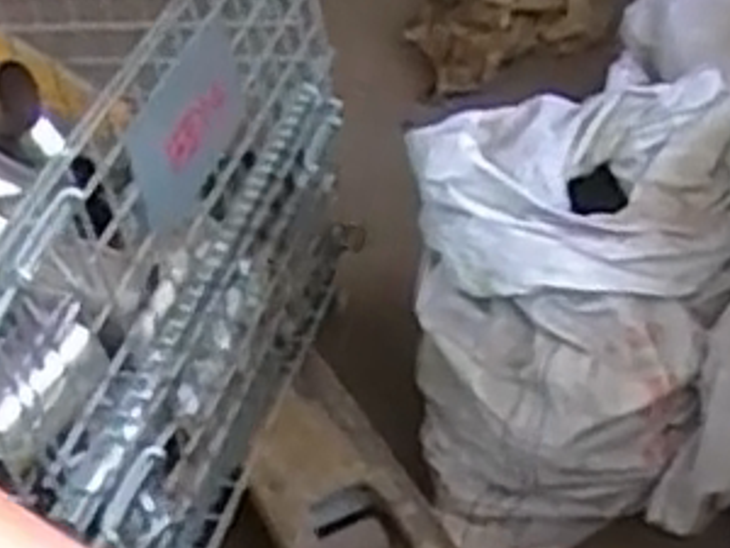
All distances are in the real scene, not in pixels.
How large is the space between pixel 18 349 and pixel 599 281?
55.2 cm

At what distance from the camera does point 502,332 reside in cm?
146.2

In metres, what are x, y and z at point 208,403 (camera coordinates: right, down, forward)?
(-0.158, 0.130, 1.500)

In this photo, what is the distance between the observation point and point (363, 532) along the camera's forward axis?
5.139ft

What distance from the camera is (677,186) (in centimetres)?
154.1

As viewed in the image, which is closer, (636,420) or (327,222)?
(636,420)

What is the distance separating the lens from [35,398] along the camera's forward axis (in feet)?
3.889

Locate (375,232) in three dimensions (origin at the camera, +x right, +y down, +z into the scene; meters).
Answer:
(0.015, -0.057, 2.005)

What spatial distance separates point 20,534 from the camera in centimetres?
51.7

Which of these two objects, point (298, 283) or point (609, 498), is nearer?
point (609, 498)

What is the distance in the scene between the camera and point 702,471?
139.5cm

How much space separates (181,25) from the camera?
1501 mm

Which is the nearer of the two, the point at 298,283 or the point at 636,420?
the point at 636,420

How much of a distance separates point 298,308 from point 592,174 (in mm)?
406

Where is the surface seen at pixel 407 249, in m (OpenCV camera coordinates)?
(0.058, -0.033, 1.990)

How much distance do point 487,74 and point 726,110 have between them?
0.774m

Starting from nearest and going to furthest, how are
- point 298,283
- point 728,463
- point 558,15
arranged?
point 728,463
point 298,283
point 558,15

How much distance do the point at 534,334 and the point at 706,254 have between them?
0.623ft

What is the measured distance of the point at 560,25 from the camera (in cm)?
238.3

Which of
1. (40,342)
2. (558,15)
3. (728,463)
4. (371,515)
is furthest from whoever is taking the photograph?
(558,15)

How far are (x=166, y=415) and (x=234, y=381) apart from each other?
0.197 meters

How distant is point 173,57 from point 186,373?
31.2cm

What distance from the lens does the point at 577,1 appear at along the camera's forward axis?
93.45 inches
